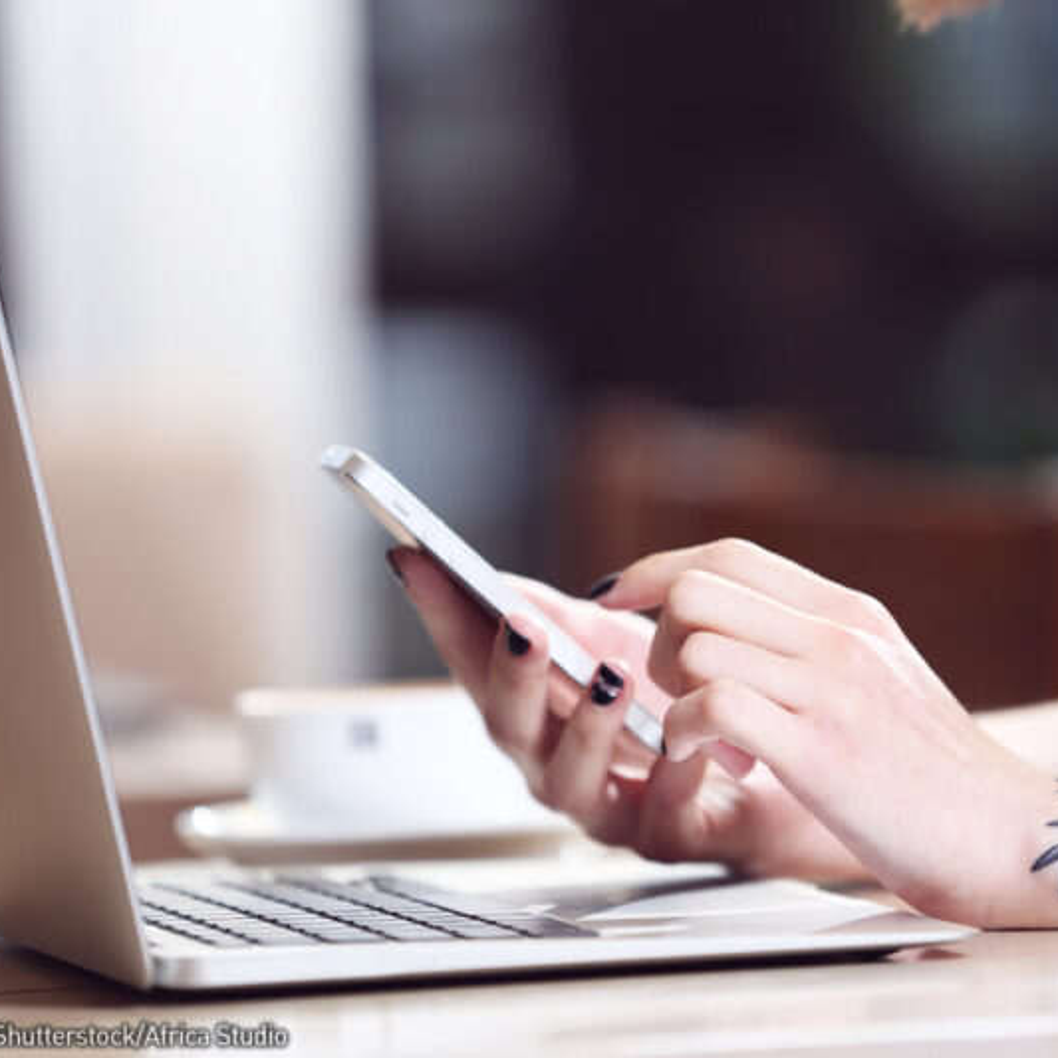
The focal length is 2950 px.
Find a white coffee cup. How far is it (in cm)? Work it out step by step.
Pixel: (382, 763)
Edge pixels: (247, 739), (560, 818)
Apparent size = √((560 - 247)² + (818 - 739)²) = 323 px
Actual size ≈ 11.7 cm
Distance from the camera = focal length × actual size / apparent size = 2950 × 11.7 / 323 = 106.9 cm
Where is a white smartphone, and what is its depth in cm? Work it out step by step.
Pixel: (469, 568)
Edge pixels: (330, 449), (663, 739)
Apparent size = √((663 - 330)² + (739 - 449)²) = 442 px
Actual size ≈ 12.7 cm
Distance from the camera = focal length × actual size / apparent size = 2950 × 12.7 / 442 = 84.8 cm
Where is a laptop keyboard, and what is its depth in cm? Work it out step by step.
Pixel: (336, 912)
Edge pixels: (141, 908), (594, 935)
Apparent size = √((594 - 141)² + (935 - 908)²) = 454 px
Actual size ≈ 12.9 cm
Distance from the camera = focal length × actual size / apparent size = 2950 × 12.9 / 454 = 83.8 cm
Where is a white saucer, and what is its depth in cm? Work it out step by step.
Pixel: (348, 844)
Edge pixels: (177, 832), (570, 836)
Apparent size = √((570 - 177)² + (836 - 832)²) = 393 px
Actual size ≈ 14.2 cm
Distance from the camera = focal length × actual size / apparent size = 2950 × 14.2 / 393 = 106.6 cm
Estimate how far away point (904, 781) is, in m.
0.832
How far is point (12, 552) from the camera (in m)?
0.782
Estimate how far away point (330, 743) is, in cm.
106.1
